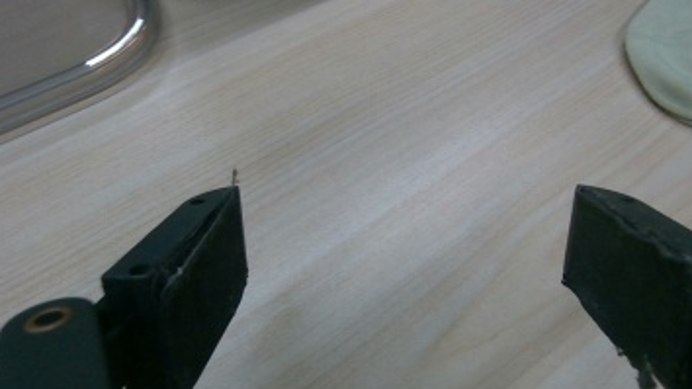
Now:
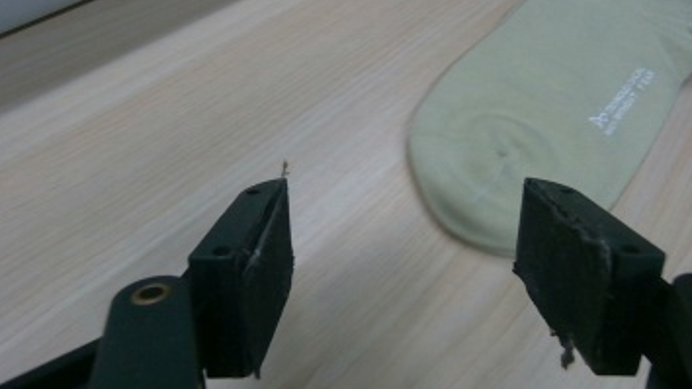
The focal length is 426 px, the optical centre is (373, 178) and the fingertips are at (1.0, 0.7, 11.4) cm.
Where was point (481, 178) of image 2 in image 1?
out of view
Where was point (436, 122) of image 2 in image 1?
[650, 30]
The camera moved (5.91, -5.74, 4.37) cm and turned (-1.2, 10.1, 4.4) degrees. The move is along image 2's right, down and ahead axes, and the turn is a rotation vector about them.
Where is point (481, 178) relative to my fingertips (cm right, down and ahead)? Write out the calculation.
In image 1: out of view, so can't triangulate
Depth by eye: about 15.2 cm
Right of the camera = (x - centre x) * depth / focal length = (481 - 373) * 15.2 / 426 = 3.9 cm
Down from the camera = (y - centre y) * depth / focal length = (178 - 178) * 15.2 / 426 = 0.0 cm
Offset = (right, down, depth) - fingertips = (3.9, 0.0, 15.2) - (1.0, 0.7, 11.4) = (2.9, -0.7, 3.8) cm
Between the fingers? no
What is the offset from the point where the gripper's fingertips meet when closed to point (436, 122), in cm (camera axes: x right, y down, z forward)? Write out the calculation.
In image 1: (650, 30)
Lens distortion: small
With the camera's turn undone = (650, 30) rotated by (1.2, -10.1, -4.4) degrees = (544, 17)
Parallax in x = 544 - 436 = 108 px
Pixels from centre = 544 - 373 = 171 px
Depth = (focal length * move right - pixels from centre * move ahead) / parallax = (426 * 5.91 - 171 * 4.37) / 108 = (2517.66 - 747.27) / 108 = 1770.39 / 108 = 16.4 cm
Right of the camera = (x - centre x) * depth / focal length = (436 - 373) * 16.4 / 426 = 2.4 cm
Down from the camera = (y - centre y) * depth / focal length = (122 - 178) * 16.4 / 426 = -2.2 cm
Offset = (right, down, depth) - fingertips = (2.4, -2.2, 16.4) - (1.0, 0.7, 11.4) = (1.4, -2.9, 5.0) cm
Between the fingers? no
